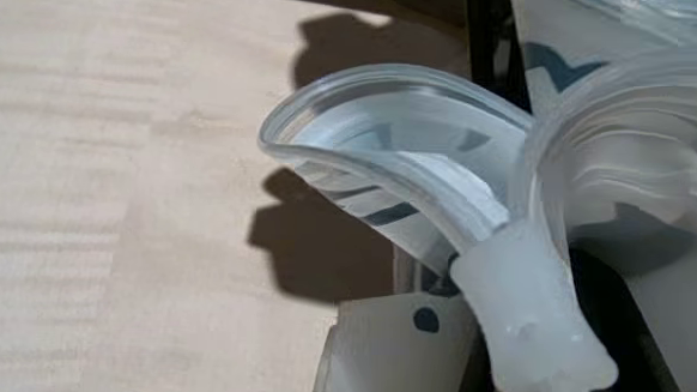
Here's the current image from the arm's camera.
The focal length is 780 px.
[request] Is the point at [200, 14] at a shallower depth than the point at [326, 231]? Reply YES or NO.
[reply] NO
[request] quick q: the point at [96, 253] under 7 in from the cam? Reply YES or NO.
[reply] NO
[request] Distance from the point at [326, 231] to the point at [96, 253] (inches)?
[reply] 3 in
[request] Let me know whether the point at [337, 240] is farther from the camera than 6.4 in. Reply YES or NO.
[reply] YES
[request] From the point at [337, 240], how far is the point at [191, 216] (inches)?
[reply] 2 in
